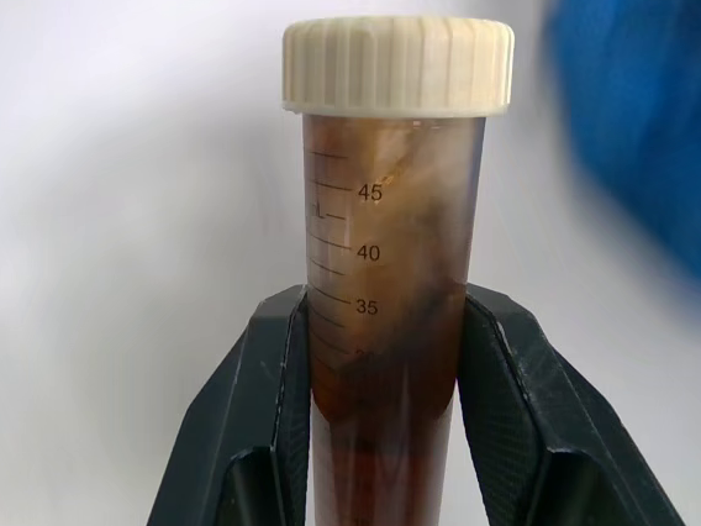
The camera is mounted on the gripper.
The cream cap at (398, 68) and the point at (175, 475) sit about 5.7 cm from each other.
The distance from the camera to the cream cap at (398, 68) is 6.3 cm.
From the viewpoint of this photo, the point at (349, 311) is 7.6 cm away.
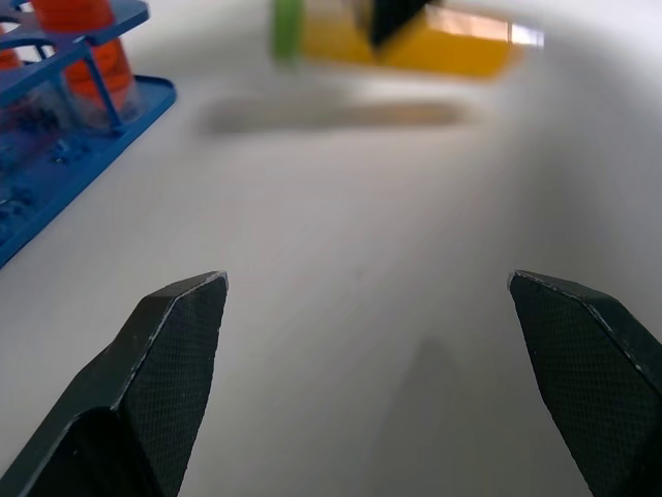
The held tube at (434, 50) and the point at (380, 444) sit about 15.7 cm from each other.
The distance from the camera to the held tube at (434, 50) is 17.4 cm.
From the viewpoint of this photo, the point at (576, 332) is 7.4 cm away.
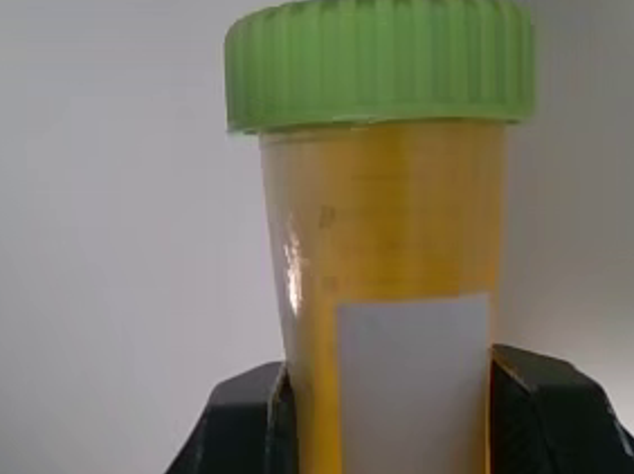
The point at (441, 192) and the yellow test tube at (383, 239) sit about 0.7 cm from each other.
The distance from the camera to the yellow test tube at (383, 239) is 8.6 cm.
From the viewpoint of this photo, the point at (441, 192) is 8.6 cm away.
